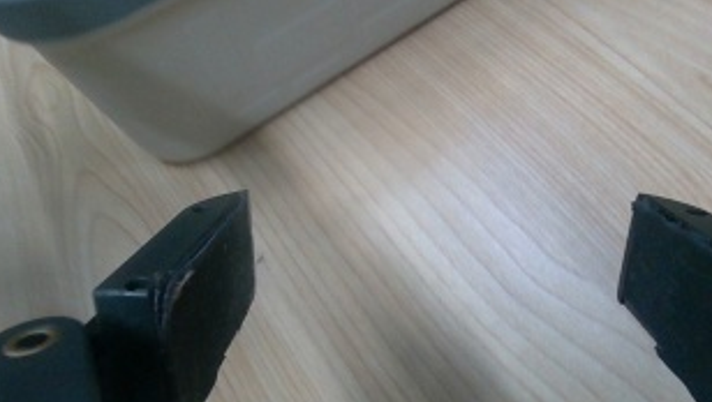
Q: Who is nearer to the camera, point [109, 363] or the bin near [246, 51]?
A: It's point [109, 363].
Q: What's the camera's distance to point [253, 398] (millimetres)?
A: It's about 159 millimetres away.
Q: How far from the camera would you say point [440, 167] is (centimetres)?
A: 18.9 centimetres, roughly.
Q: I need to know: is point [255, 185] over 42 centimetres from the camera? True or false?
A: False.
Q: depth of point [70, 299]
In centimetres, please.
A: The camera is 19.5 centimetres from point [70, 299].
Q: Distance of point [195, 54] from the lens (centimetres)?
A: Looks like 17.5 centimetres.
